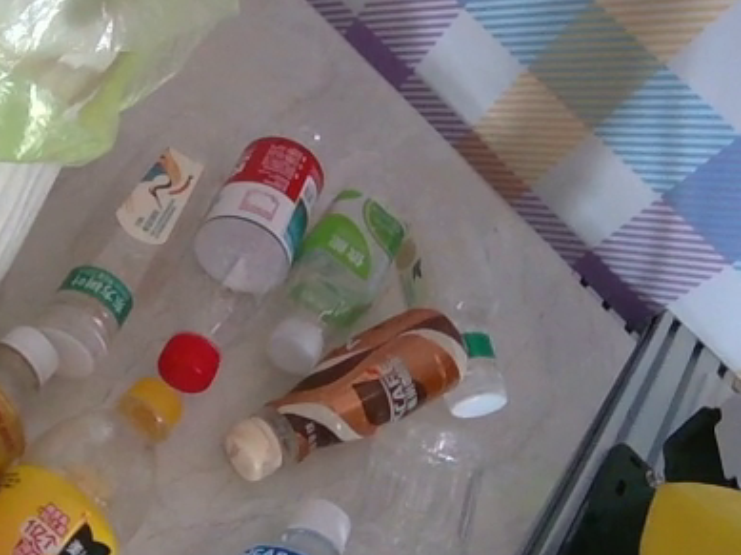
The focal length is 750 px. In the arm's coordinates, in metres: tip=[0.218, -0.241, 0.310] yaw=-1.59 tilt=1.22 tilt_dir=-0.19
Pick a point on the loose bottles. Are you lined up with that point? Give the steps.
Loose bottles: at (256, 212)
Going straight down, the gripper lands: below the picture
Error right in the picture ≈ 0.101 m
Error up in the picture ≈ 0.284 m
Picture right, in the arm's axes = (cos(yaw), sin(yaw)) = (cos(-1.59), sin(-1.59)) = (-0.019, -1.000)
Picture up, in the arm's axes = (-sin(yaw), cos(yaw)) = (1.000, -0.019)
Move = error right · picture right + error up · picture up = 0.101 · (-0.019, -1.000) + 0.284 · (1.000, -0.019) = (0.282, -0.106) m
Goal = tip + move = (0.218, -0.241) + (0.282, -0.106) = (0.500, -0.347) m
Distance to move = √(0.282² + (-0.106)²) = 0.301 m
Lined up (within 0.02 m)? 0.301 ≥ 0.02, so no
